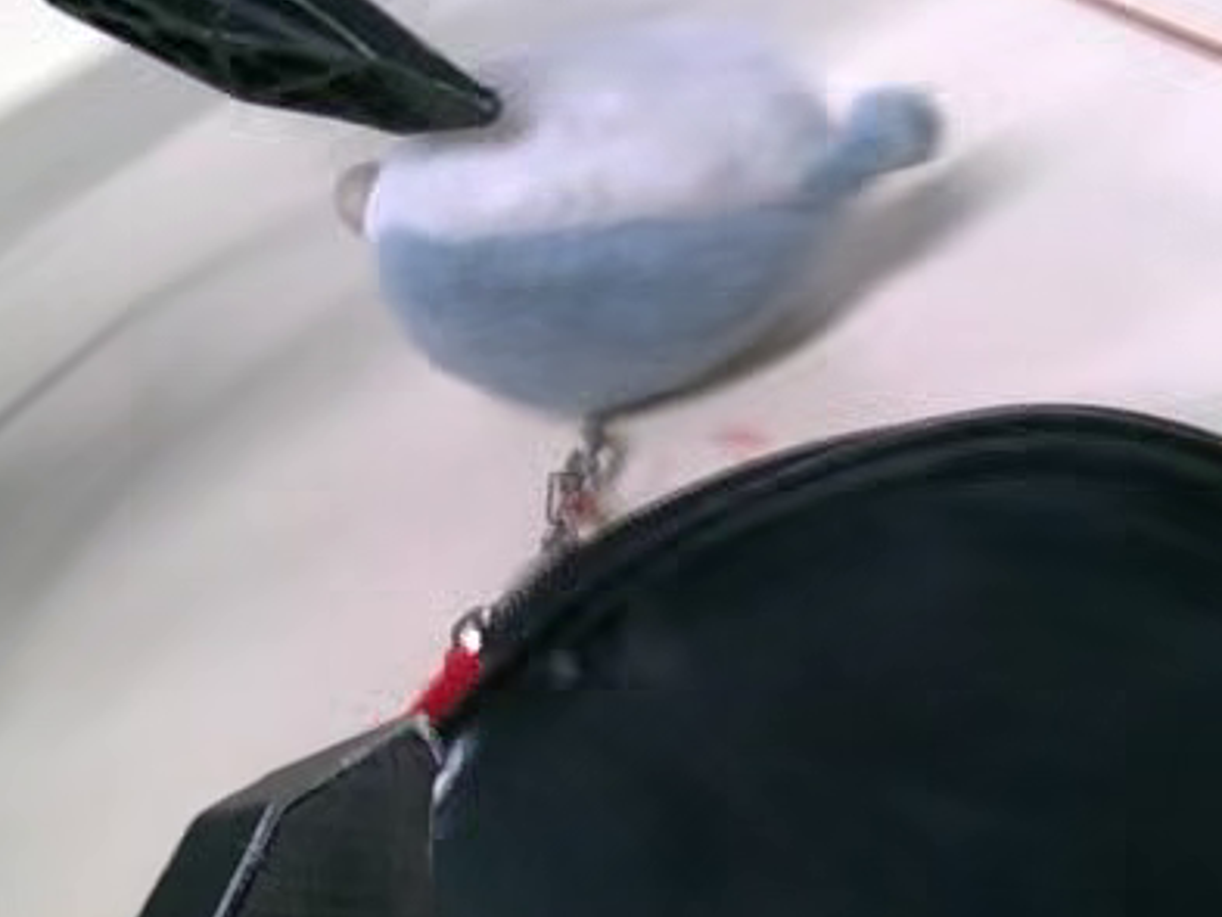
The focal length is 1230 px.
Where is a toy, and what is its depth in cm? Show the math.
Position in the image: (586, 253)
Endpoints: (423, 348), (807, 84)
Size in the image = √((807 − 423)² + (348 − 84)²) = 466 px
True size ≈ 8.6 cm
Depth = focal length × true size ÷ size in the image = 1230 × 8.6 ÷ 466 = 22.7 cm
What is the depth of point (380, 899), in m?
0.086
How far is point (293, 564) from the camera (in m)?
0.224
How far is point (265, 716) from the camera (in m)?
0.207
